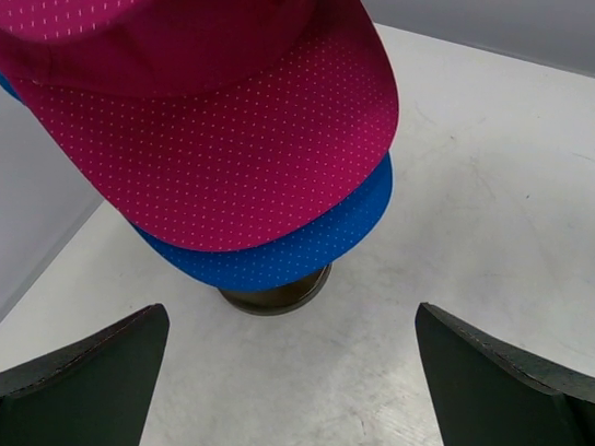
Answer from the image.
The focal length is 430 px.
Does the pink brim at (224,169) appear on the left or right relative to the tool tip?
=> left
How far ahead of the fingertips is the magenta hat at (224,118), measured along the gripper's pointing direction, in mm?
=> 83
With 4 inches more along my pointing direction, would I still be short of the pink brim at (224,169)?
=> no
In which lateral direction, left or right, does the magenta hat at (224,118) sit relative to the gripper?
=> left
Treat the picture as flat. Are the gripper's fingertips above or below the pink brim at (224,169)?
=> below
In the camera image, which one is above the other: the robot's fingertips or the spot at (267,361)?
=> the robot's fingertips
